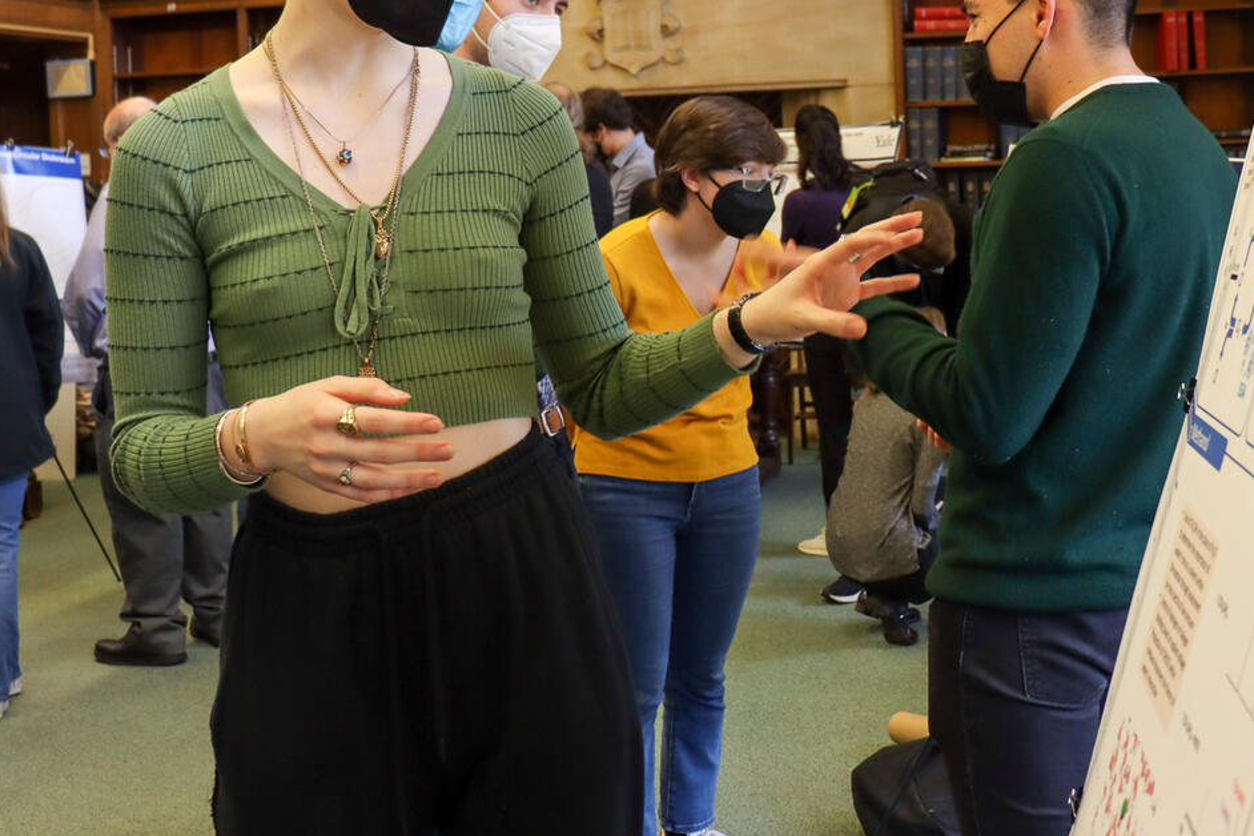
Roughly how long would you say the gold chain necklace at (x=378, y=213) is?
27 cm
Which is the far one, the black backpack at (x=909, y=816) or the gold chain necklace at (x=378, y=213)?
the black backpack
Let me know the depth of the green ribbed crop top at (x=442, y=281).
126 cm
